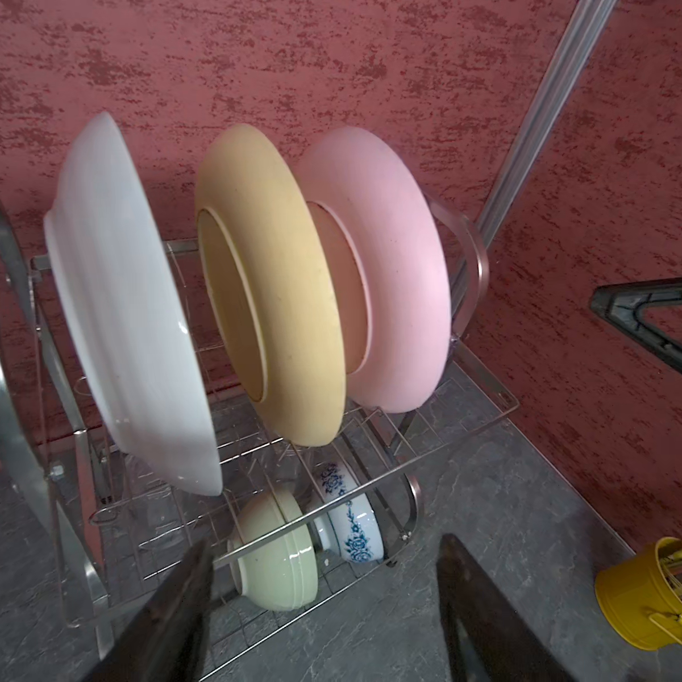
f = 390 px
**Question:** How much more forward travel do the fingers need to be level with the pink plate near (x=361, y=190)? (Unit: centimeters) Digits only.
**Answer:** 16

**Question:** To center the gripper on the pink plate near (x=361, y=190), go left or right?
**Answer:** right

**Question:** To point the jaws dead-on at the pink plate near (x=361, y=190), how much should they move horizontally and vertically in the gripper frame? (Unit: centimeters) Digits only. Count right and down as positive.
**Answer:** 2, -6

